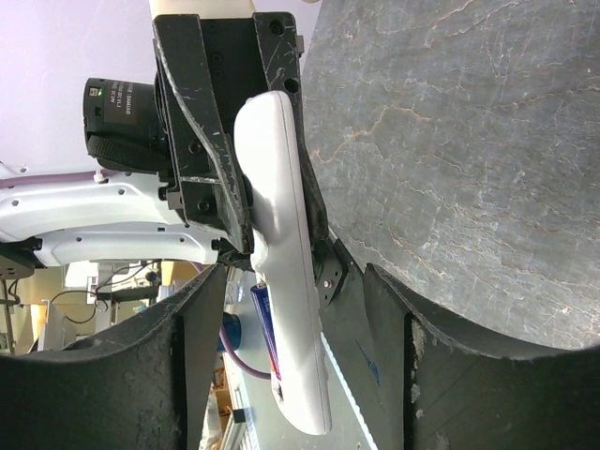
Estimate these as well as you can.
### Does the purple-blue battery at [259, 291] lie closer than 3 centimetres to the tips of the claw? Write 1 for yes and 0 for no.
1

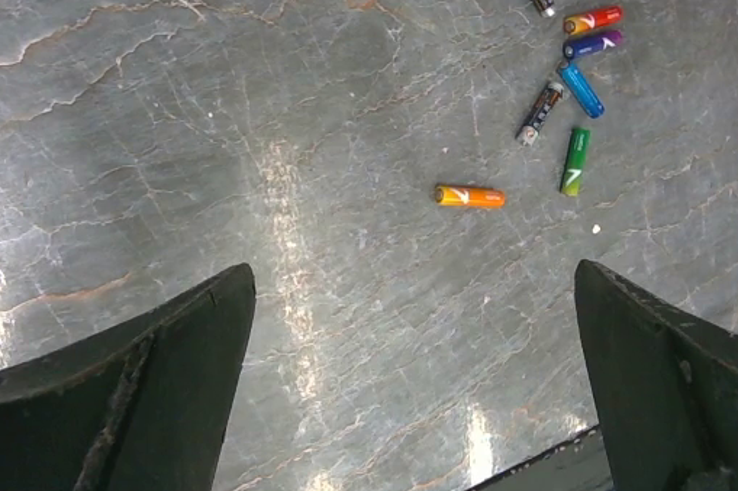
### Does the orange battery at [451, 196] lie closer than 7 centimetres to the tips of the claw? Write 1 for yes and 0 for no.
0

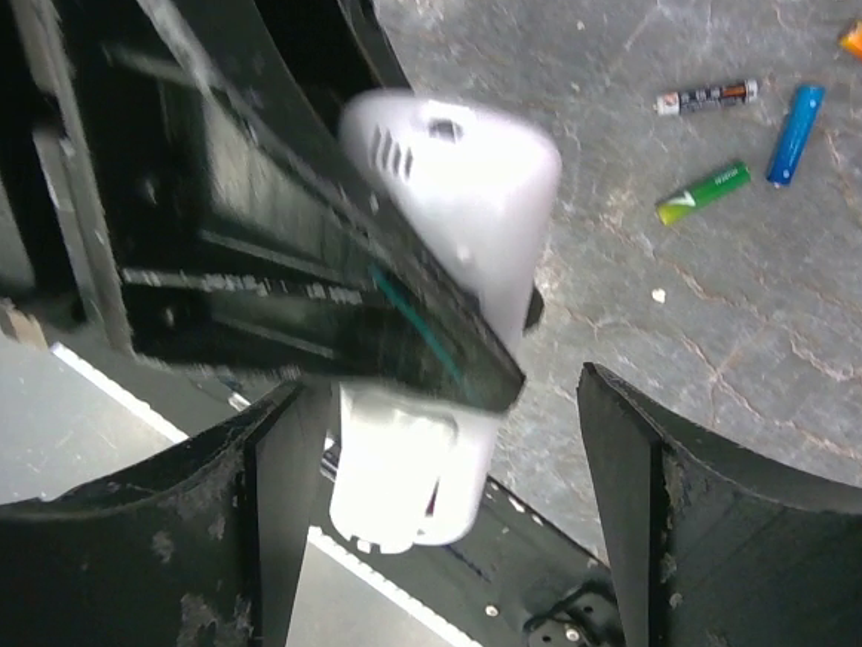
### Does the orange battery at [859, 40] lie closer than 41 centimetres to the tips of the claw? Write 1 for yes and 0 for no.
1

